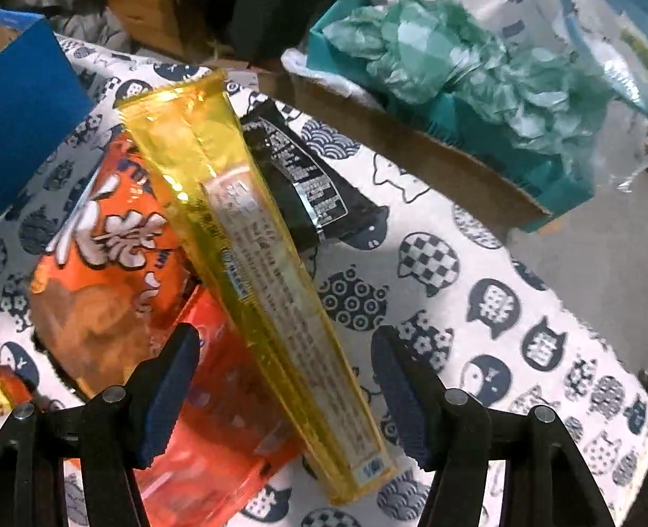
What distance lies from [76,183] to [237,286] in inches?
6.84

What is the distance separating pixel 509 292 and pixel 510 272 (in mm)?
13

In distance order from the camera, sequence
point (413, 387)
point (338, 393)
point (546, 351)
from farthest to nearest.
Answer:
point (546, 351)
point (338, 393)
point (413, 387)

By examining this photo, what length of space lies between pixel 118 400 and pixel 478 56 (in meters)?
0.326

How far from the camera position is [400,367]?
91 millimetres

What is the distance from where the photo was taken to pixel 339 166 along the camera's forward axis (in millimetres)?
203

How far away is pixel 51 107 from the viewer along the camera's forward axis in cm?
17.3

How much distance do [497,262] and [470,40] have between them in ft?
0.662

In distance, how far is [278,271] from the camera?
0.110 m

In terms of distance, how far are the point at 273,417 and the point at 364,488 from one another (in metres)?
0.062

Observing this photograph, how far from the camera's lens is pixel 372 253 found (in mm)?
200

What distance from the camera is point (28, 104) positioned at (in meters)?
0.150

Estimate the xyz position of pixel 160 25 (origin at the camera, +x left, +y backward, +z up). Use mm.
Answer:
(392, -589, 600)

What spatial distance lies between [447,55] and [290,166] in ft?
0.573

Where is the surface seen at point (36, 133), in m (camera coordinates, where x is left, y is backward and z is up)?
(0.229, -0.173, 0.105)

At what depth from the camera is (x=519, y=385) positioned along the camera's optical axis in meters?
0.183

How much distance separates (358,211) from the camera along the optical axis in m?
0.170

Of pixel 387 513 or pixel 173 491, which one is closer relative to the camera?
pixel 173 491

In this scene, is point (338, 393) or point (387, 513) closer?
point (338, 393)

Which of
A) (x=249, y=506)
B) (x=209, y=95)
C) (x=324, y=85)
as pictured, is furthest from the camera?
(x=324, y=85)

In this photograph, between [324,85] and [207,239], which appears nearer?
[207,239]

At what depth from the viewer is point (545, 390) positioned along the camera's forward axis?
0.180 m

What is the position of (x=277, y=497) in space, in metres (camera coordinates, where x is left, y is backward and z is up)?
(0.023, -0.160, -0.141)
